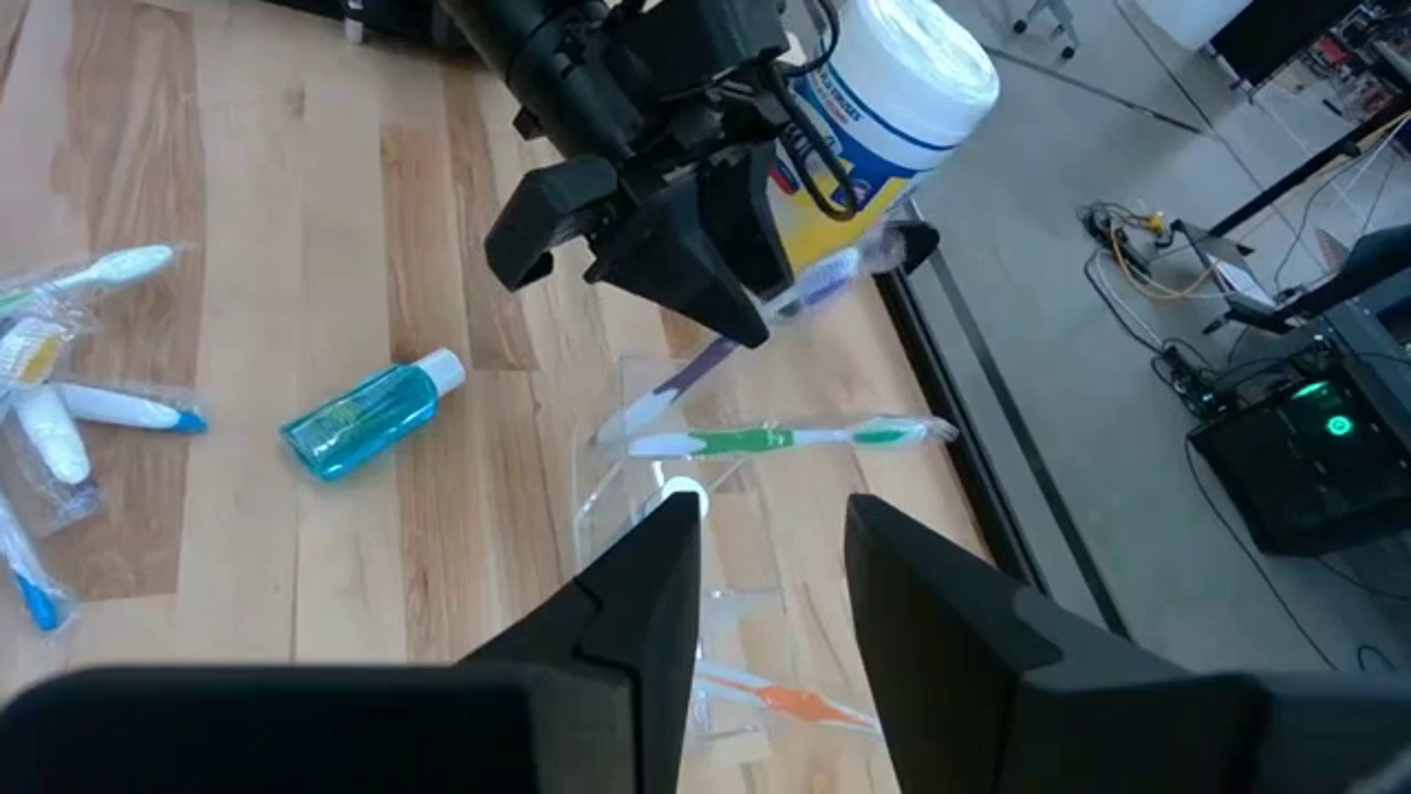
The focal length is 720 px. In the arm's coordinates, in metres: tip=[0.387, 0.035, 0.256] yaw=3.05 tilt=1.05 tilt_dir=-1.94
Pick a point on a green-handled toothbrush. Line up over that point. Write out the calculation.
Green-handled toothbrush: at (772, 437)
Where the gripper would land: (459, 775)
Offset right in the image ~ 0.103 m
Offset up in the image ~ 0.139 m
Image right, in the arm's axes = (cos(yaw), sin(yaw)) = (cos(3.05), sin(3.05)) = (-0.996, 0.091)
Image up, in the arm's axes = (-sin(yaw), cos(yaw)) = (-0.091, -0.996)
Move = offset right * image right + offset up * image up = 0.103 * (-0.996, 0.091) + 0.139 * (-0.091, -0.996) = (-0.115, -0.129) m
New position = tip + move = (0.387, 0.035) + (-0.115, -0.129) = (0.272, -0.094) m
Length of the move = sqrt((-0.115)**2 + (-0.129)**2) = 0.173 m
Lined up already (within 0.02 m)? 0.173 >= 0.02, so no
